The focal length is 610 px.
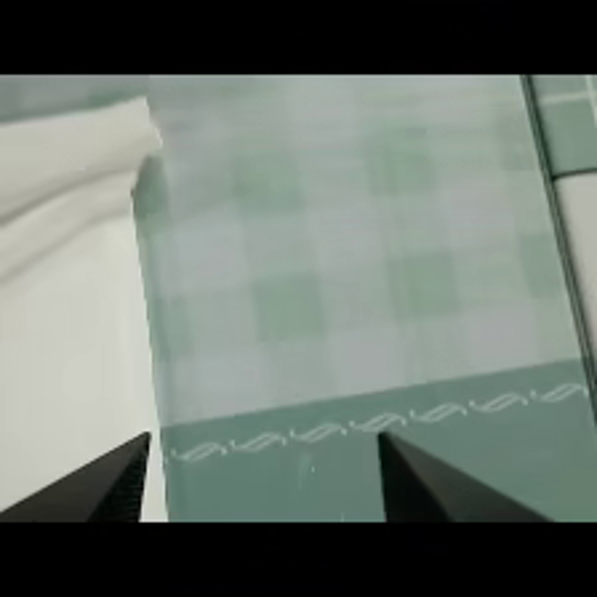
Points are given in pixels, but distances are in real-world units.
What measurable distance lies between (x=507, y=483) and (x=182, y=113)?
296mm

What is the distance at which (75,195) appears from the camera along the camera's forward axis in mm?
378

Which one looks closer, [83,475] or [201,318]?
[83,475]

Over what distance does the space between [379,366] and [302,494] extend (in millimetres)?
88

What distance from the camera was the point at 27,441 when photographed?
14.37 inches

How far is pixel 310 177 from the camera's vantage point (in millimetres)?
374

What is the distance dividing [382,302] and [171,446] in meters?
0.152

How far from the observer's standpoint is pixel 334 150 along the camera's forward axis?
0.374 meters

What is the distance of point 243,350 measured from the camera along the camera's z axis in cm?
36.5

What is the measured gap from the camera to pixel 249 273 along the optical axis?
0.369m

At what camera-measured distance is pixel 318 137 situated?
37.6cm

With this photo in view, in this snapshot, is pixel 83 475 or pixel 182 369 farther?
pixel 182 369

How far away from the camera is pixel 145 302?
0.369 meters

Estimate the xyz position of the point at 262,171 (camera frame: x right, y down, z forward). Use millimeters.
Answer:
(2, -99, 375)

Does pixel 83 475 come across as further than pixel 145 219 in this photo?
No

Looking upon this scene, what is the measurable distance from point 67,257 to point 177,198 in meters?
0.076

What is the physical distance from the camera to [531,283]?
36.4 cm

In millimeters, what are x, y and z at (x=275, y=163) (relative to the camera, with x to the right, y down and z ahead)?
(10, -104, 375)

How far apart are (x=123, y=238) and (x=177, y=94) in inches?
3.81

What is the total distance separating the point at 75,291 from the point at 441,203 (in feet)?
0.746

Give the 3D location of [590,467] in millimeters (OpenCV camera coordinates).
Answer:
(191, 78, 354)
